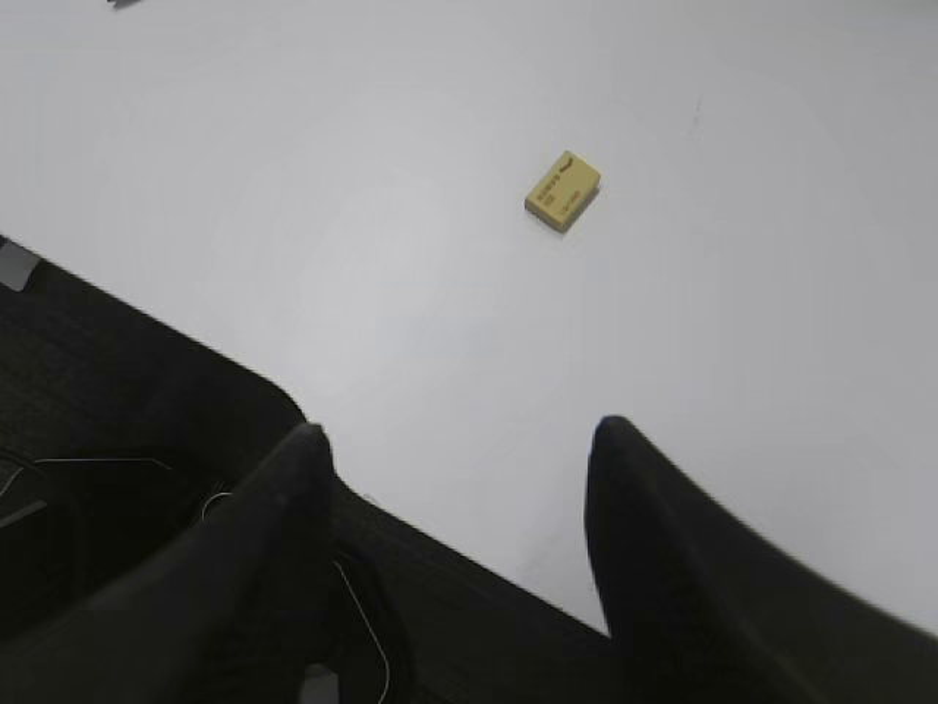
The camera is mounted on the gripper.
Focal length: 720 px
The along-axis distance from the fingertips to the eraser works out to 22 centimetres.
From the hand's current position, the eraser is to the right.
